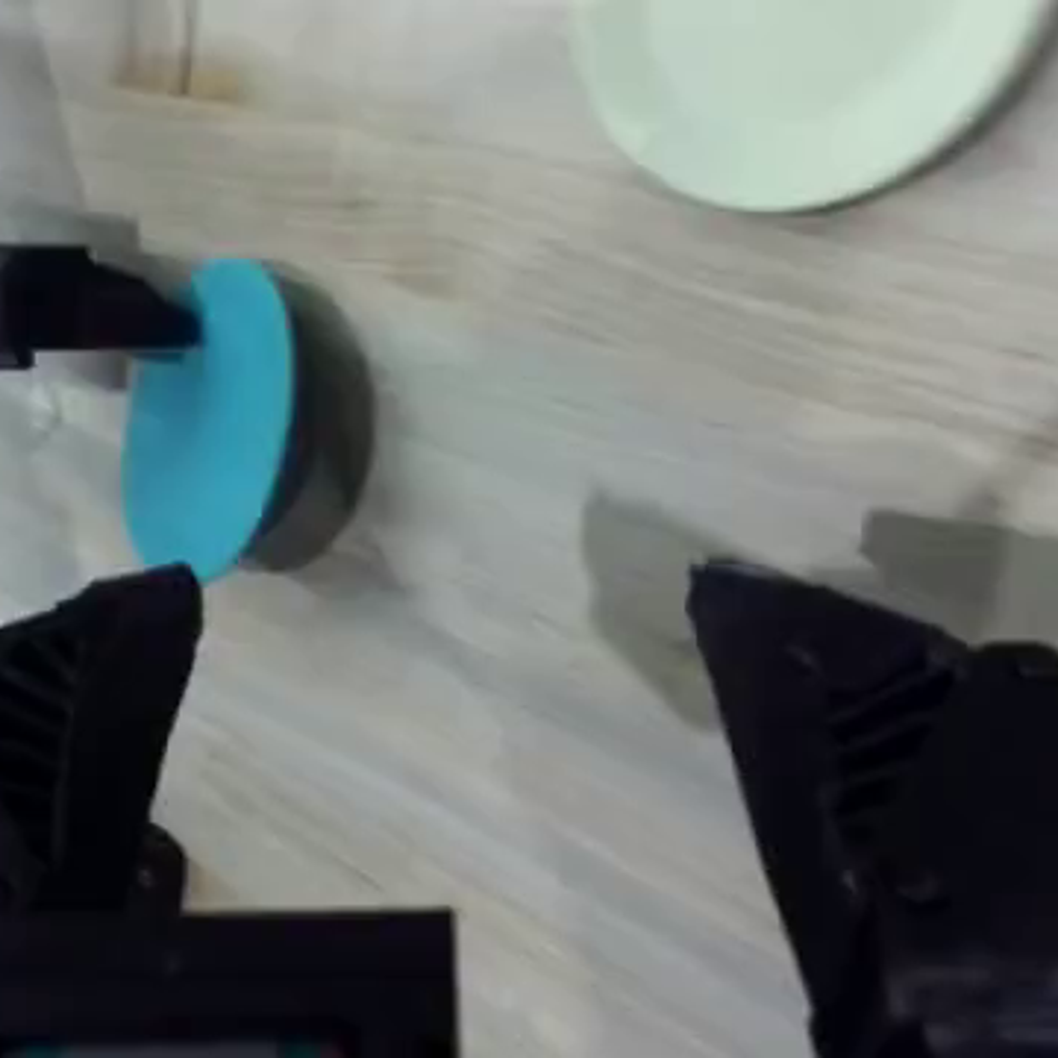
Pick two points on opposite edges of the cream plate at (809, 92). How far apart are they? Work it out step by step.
True size ≈ 9.7 cm
Edge pixels: (592, 107), (997, 107)
Size in the image = 997 − 592 = 405 px
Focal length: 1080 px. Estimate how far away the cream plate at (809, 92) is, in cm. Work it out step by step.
Distance from the camera = focal length × true size ÷ size in the image = 1080 × 9.7 ÷ 405 = 25.9 cm
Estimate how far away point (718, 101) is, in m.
0.27
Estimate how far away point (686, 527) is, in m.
0.29
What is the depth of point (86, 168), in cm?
42.2
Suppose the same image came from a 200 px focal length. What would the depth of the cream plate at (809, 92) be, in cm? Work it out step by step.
Distance from the camera = focal length × true size ÷ size in the image = 200 × 9.7 ÷ 405 = 4.8 cm
